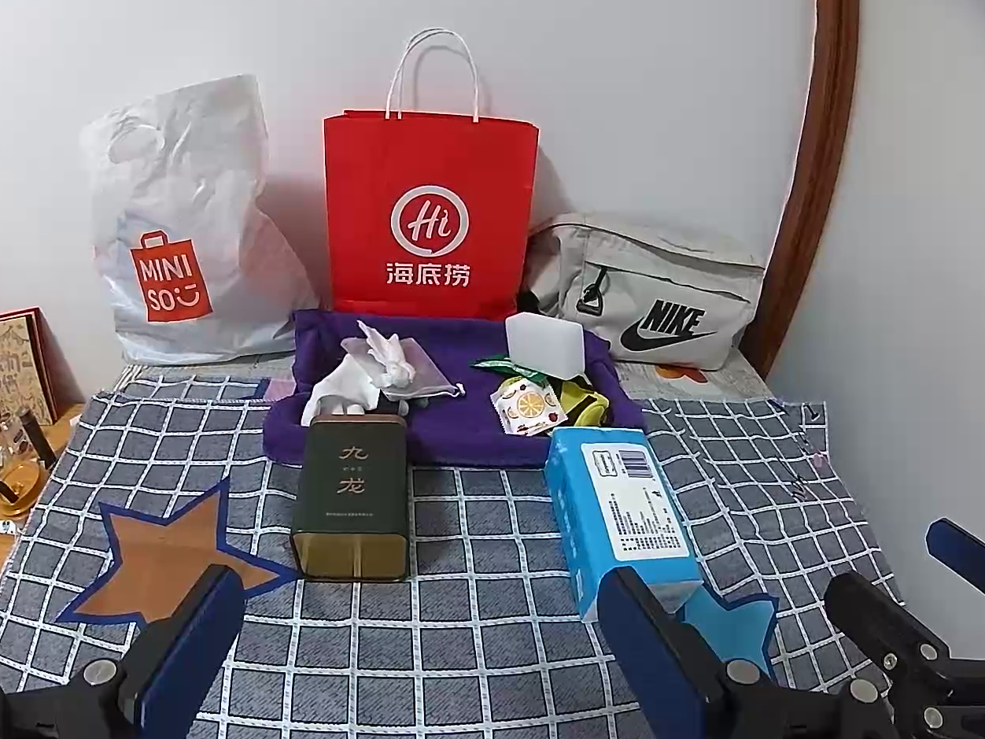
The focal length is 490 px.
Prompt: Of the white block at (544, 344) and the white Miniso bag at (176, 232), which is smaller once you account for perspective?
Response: white block

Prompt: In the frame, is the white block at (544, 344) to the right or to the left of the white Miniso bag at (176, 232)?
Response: right

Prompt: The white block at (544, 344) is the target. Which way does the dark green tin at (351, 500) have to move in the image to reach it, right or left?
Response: right

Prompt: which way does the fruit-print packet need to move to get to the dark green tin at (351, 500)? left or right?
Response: left

